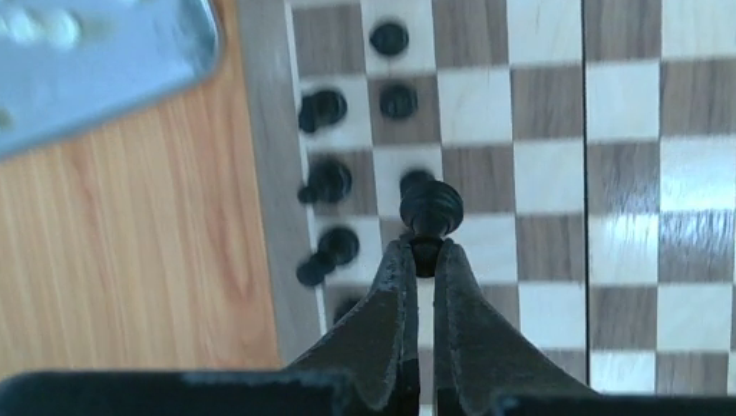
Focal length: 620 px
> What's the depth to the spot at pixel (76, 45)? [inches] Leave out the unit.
12.5
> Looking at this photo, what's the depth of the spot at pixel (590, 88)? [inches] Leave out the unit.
9.3
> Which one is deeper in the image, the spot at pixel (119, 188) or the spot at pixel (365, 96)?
spot at pixel (119, 188)
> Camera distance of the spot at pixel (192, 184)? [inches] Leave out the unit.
12.7
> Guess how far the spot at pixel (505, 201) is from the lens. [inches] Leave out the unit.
10.1
